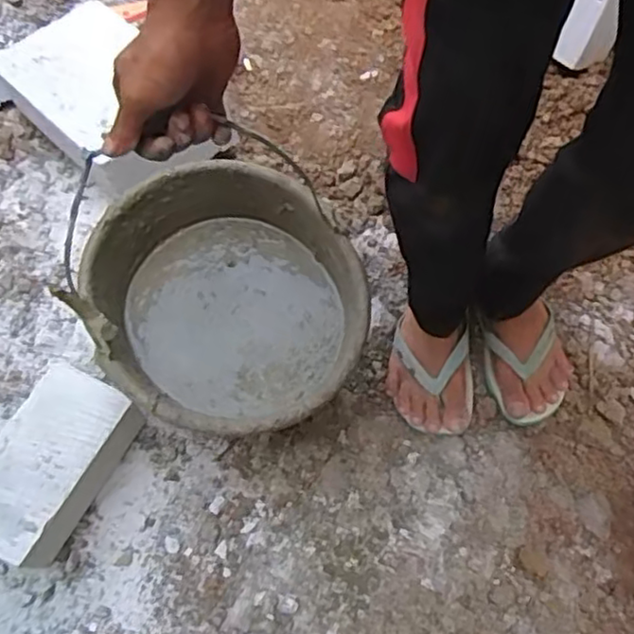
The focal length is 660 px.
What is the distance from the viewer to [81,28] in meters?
1.048

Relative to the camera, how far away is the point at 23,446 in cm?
70.6

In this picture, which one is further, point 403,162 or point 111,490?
point 111,490

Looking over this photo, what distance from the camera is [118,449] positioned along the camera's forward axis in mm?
798

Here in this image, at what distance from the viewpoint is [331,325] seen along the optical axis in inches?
27.51

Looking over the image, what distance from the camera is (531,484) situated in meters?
0.785

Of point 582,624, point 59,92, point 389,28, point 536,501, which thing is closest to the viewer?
point 582,624

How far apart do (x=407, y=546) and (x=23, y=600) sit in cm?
42.2

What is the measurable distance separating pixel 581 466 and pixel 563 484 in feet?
0.122

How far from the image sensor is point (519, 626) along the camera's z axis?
0.711 m

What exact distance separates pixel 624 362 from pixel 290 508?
1.578 feet

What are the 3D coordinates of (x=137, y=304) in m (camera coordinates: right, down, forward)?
(-0.193, -0.014, 0.739)

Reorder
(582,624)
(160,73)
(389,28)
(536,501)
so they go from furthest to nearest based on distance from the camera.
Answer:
(389,28) > (536,501) > (582,624) > (160,73)

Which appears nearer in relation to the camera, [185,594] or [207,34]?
[207,34]

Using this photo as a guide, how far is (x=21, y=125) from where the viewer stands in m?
1.073

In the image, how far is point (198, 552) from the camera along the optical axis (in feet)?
2.483

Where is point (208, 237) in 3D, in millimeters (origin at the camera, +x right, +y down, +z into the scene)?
(-123, -91, 774)

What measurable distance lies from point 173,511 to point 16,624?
19.0 centimetres

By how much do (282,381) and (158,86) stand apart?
0.309 m

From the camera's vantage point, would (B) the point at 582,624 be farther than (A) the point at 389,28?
No

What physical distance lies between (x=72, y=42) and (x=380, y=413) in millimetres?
716

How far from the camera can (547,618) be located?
0.706 metres

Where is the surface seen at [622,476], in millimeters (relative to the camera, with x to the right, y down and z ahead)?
(382, 200, 801)
